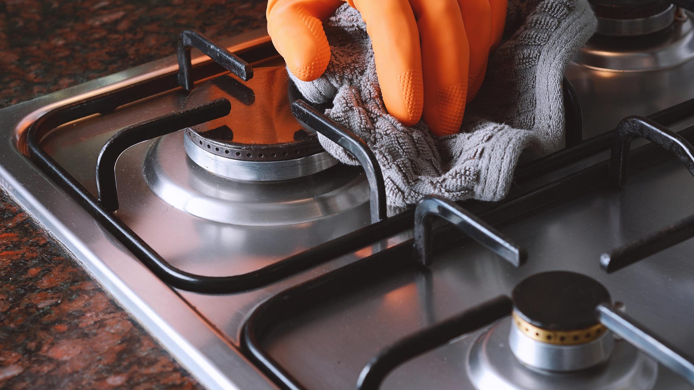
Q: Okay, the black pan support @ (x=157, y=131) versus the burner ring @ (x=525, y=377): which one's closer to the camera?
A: The burner ring.
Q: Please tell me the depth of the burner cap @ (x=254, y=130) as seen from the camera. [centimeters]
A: Close to 74.7 centimeters.
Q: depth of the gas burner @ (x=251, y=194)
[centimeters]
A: The depth is 73.0 centimeters.
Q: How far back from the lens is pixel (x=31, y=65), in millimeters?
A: That's 919 millimeters.
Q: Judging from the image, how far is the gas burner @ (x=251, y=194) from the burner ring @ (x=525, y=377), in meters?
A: Somewhere around 0.230 meters.
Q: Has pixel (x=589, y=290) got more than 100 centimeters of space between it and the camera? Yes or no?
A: No
